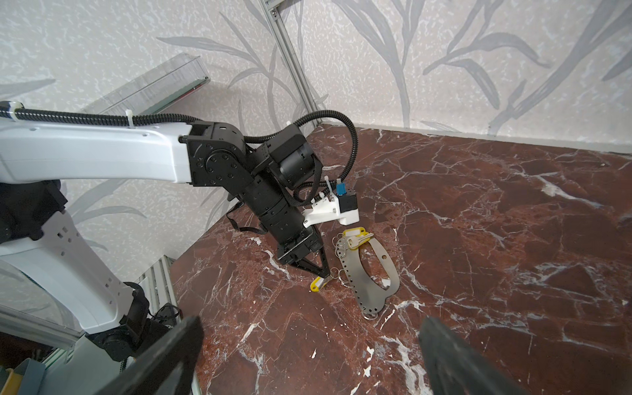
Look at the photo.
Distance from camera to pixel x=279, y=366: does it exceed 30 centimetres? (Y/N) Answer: Y
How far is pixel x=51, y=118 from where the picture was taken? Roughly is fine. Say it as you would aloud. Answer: twenty-three centimetres
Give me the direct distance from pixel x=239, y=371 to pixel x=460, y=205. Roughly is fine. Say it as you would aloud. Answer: forty-eight centimetres
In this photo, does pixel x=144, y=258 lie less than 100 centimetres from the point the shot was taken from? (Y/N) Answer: Y
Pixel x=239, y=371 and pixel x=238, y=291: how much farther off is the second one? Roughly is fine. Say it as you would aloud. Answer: twelve centimetres
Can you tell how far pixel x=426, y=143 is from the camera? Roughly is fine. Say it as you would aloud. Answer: fifty-five centimetres
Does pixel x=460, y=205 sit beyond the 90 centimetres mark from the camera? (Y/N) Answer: N
